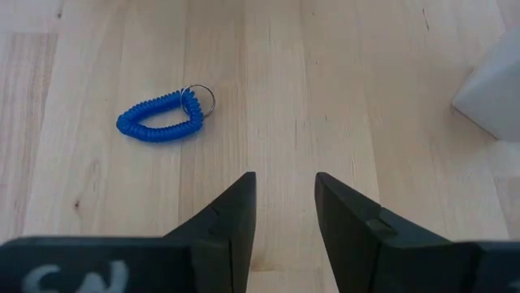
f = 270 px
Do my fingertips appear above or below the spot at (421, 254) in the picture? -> Above.
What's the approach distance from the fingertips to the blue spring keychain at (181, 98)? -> 3.5in.
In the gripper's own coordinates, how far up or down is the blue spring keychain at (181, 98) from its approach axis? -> Up 0.9in.
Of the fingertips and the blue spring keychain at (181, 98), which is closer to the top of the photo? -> The blue spring keychain at (181, 98).
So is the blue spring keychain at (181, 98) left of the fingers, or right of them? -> Left.
